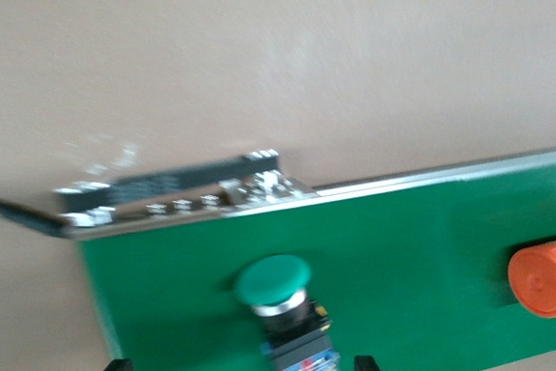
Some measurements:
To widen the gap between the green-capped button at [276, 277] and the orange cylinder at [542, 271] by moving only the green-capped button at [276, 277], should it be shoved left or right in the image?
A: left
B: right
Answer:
A
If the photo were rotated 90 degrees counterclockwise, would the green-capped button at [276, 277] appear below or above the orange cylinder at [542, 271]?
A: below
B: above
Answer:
A
